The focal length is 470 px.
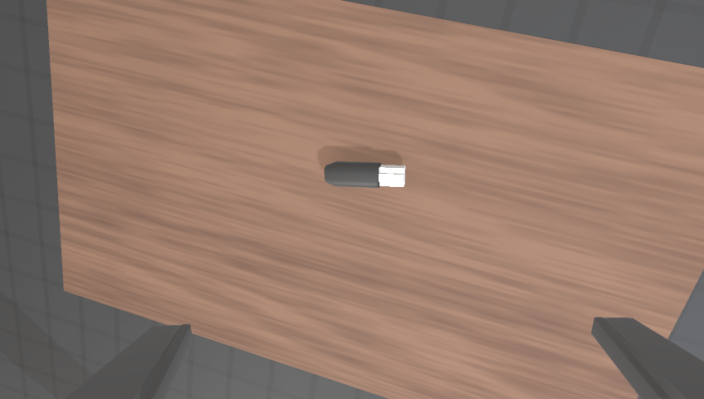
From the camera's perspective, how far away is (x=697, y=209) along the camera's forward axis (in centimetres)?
25.9

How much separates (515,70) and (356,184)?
0.11 m

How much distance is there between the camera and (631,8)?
237 mm

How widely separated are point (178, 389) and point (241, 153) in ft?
0.74

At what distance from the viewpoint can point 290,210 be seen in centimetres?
32.2

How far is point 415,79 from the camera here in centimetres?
27.4

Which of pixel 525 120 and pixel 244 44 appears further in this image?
pixel 244 44

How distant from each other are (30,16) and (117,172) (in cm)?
11.8

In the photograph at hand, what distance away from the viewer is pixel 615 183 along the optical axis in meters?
0.27

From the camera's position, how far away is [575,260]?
28.4 centimetres

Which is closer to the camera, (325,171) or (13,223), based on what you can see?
(325,171)

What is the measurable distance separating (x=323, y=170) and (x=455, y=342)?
147 mm

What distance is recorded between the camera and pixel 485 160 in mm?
279

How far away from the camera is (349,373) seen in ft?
1.16

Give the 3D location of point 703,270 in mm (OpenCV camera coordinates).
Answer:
(199, 40, 268)

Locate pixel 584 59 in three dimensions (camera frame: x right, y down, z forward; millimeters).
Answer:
(122, -73, 249)

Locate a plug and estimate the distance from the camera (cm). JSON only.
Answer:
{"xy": [364, 174], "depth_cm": 28.5}

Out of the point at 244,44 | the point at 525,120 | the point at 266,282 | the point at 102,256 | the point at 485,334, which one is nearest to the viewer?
the point at 525,120
